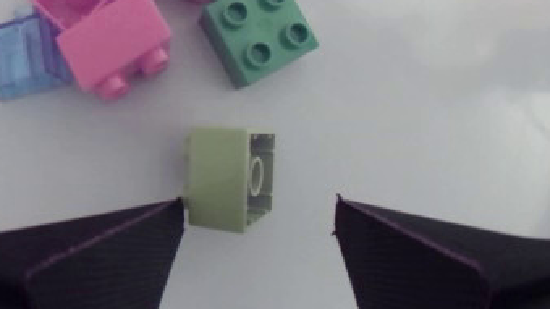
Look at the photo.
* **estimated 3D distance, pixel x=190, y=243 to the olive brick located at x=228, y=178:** 44 mm
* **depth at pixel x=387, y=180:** 166 mm
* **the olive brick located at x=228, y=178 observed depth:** 112 mm
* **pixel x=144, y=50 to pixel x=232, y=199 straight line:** 52 mm
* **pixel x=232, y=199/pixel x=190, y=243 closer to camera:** pixel x=232, y=199
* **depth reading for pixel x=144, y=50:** 99 mm
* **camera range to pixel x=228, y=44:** 118 mm
